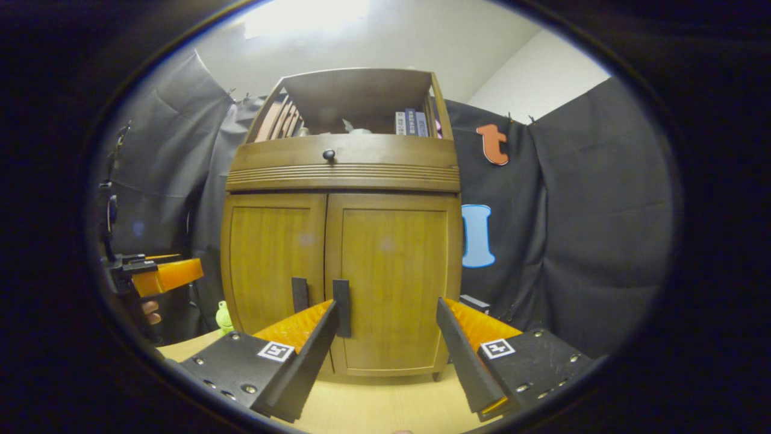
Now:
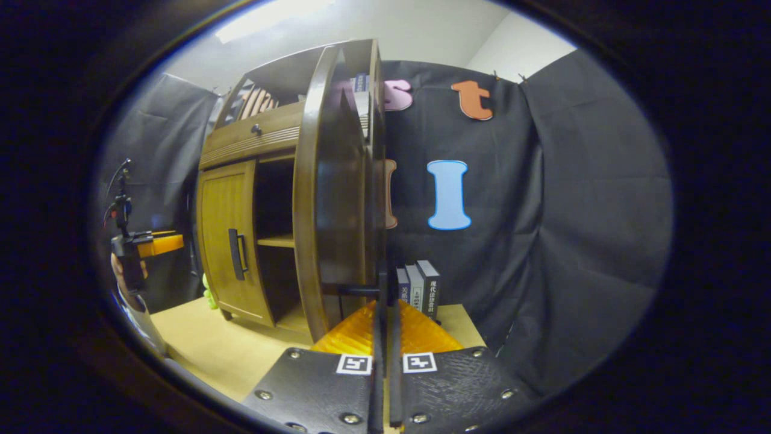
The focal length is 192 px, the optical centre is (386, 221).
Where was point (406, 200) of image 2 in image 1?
hidden
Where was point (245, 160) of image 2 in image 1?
[307, 191]
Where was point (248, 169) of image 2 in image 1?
[311, 200]
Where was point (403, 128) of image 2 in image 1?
hidden
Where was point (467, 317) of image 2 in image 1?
hidden
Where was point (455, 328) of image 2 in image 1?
hidden
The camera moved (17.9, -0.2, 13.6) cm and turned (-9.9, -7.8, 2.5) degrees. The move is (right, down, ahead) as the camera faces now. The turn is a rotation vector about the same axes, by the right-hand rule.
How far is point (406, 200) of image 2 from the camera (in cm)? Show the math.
Match in image 1: hidden, so can't triangulate
Depth ~ 70.2 cm
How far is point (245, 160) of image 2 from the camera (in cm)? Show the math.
Match in image 1: (307, 191)
Lens distortion: too large to triangulate
Depth ~ 34.0 cm
